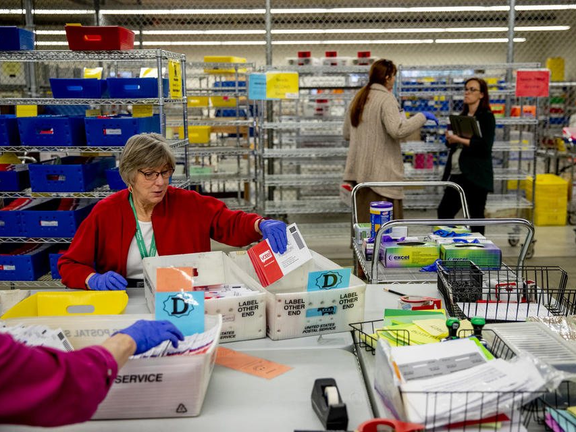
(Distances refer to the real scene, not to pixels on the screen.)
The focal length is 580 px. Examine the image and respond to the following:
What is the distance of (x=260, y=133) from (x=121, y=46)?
2.12 m

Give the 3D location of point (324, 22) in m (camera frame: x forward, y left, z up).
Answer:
(14.14, -0.89, 4.71)

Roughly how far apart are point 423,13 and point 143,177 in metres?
12.7

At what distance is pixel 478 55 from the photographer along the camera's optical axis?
16.4m

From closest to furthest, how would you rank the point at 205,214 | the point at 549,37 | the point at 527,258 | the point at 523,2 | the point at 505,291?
the point at 505,291, the point at 205,214, the point at 527,258, the point at 523,2, the point at 549,37

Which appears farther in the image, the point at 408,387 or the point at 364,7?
the point at 364,7

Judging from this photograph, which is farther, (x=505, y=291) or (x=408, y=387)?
(x=505, y=291)

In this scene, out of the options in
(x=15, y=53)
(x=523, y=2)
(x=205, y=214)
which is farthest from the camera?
(x=523, y=2)

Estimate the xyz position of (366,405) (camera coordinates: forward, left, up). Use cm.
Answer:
(155, -21, -51)

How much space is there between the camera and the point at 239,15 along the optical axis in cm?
1358

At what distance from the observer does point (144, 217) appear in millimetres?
2684

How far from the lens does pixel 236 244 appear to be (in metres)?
2.85

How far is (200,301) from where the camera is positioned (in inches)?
65.5

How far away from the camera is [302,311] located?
1.94 m

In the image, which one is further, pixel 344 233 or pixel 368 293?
pixel 344 233

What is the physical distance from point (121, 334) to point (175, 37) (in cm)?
1392

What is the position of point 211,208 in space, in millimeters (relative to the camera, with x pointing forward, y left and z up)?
(2800, 369, 34)

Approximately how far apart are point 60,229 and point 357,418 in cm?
338

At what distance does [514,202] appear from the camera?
6386mm

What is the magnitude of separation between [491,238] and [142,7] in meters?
7.56

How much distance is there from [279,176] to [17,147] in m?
3.01

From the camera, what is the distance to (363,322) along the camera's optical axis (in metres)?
1.99

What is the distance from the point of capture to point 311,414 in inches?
59.8
